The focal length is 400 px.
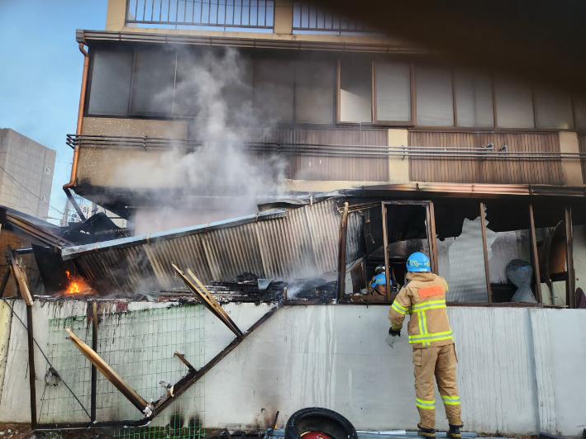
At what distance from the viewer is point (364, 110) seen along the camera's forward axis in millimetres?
9275

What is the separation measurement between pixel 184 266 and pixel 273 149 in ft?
10.8

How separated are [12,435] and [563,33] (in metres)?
7.43

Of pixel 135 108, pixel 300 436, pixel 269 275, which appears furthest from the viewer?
pixel 135 108

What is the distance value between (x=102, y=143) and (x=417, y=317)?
25.0ft

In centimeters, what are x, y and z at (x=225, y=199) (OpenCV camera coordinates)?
(-148, -44, 876)

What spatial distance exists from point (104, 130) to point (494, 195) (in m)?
8.26

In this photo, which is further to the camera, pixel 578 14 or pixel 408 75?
pixel 408 75

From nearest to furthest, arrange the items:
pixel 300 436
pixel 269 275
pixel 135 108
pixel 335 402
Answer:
pixel 300 436 → pixel 335 402 → pixel 269 275 → pixel 135 108

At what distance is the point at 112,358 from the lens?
607 cm

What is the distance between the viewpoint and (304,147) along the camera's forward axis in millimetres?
9055

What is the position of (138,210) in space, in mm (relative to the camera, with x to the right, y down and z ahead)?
(-3541, -199, 9168)

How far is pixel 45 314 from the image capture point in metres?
6.16

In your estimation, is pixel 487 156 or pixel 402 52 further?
pixel 487 156

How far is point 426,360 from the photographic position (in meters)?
4.98

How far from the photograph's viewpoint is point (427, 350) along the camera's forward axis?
16.4 ft

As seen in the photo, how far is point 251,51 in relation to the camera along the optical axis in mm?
9460

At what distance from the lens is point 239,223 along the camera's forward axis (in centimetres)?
729

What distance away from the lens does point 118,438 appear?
5564mm

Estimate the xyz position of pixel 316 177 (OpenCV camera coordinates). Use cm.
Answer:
(52, -94, 900)

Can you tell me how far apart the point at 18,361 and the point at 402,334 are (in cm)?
580

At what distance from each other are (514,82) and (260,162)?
8.27 meters

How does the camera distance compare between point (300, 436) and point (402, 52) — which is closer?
point (402, 52)
